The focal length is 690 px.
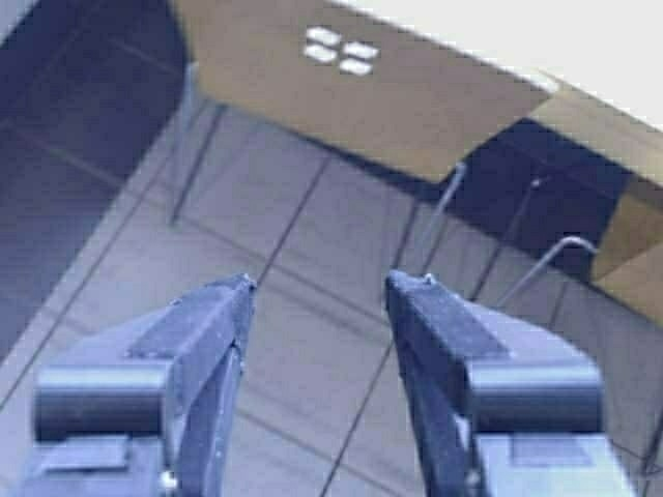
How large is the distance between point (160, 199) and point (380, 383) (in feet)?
1.83

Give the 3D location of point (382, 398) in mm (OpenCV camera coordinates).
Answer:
(91, 236, 1290)

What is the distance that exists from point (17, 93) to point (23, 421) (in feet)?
2.06

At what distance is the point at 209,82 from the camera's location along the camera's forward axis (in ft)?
2.73

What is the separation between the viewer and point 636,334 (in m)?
1.40

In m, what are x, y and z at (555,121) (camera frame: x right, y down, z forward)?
(0.219, -0.149, 0.680)

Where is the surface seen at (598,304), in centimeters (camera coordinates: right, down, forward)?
(54.0, 6.7, 141.0)

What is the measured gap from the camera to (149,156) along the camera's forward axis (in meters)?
1.36

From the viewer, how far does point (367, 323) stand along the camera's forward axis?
4.338 ft

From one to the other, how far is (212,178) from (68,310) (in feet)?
1.21

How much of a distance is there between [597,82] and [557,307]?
825 millimetres

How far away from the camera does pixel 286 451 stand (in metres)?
1.25

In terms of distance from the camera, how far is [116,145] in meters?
1.36

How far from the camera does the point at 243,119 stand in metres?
1.40

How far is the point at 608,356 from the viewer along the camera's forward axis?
4.514 feet

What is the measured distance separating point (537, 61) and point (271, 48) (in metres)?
0.25

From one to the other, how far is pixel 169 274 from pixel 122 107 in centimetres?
36.4

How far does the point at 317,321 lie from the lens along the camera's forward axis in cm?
131.5
